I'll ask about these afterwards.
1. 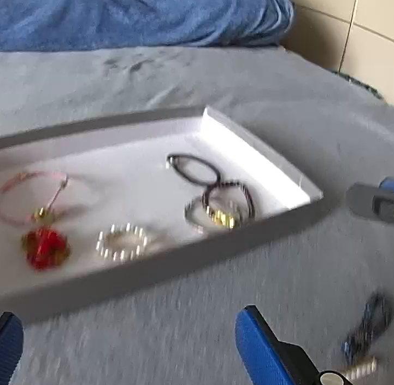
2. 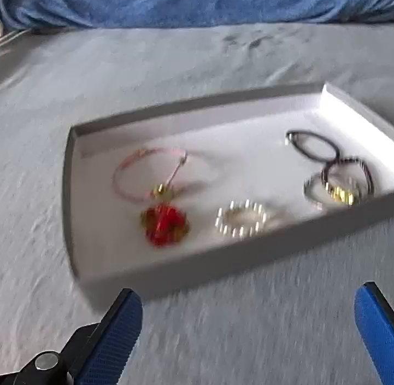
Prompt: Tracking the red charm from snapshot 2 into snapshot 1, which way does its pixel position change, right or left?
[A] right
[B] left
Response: B

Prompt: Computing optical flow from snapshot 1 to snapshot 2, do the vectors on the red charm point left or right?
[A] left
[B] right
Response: B

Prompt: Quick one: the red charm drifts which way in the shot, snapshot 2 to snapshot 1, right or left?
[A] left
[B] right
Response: A

